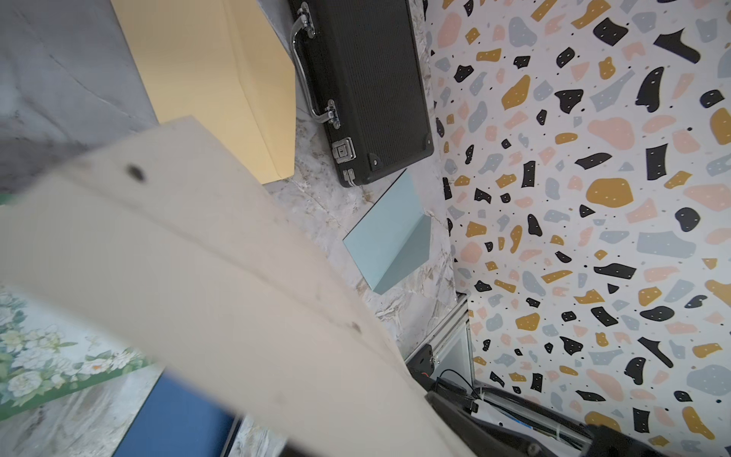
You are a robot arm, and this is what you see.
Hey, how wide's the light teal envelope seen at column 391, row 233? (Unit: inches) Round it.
5 in
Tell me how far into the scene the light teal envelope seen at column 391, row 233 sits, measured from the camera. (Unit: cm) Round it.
49 cm
